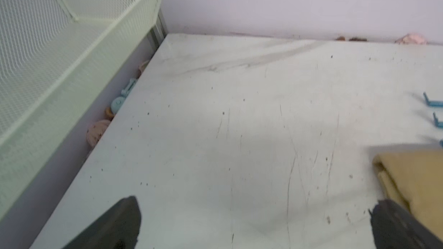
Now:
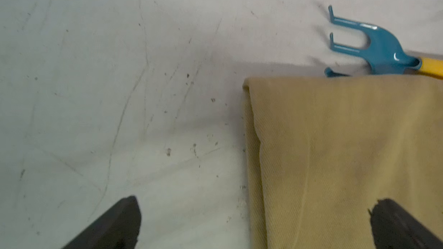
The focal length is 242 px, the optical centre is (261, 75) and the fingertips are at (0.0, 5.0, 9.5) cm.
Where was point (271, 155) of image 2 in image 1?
[422, 215]
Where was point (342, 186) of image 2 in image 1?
out of view
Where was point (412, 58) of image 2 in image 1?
out of view
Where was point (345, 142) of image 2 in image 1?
out of view
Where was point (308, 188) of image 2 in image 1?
out of view
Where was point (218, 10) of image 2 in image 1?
[335, 109]
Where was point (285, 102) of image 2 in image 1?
[417, 169]
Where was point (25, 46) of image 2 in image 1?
[219, 149]
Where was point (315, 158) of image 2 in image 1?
out of view
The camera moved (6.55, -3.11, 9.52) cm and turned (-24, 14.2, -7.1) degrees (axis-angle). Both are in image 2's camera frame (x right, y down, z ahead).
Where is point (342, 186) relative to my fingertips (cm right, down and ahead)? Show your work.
Same point in image 1: out of view, so can't triangulate
Estimated depth ≈ 19.2 cm
Right of the camera ≈ 6.4 cm
Down from the camera ≈ 8.2 cm
From the fingertips = (right, down, depth) − fingertips = (6.4, 8.2, 19.2) − (0.0, 5.0, 9.5) = (6.4, 3.2, 9.7) cm
Between the fingers? no
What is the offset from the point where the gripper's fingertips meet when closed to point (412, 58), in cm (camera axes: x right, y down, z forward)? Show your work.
Same point in image 1: out of view, so can't triangulate
Estimated depth ≈ 26.9 cm
Right of the camera = (x − centre x) × depth / focal length = (412 − 261) × 26.9 / 242 = 16.8 cm
Down from the camera = (y − centre y) × depth / focal length = (58 − 75) × 26.9 / 242 = -1.9 cm
From the fingertips = (right, down, depth) − fingertips = (16.8, -1.9, 26.9) − (0.0, 5.0, 9.5) = (16.8, -6.9, 17.4) cm
Between the fingers? no
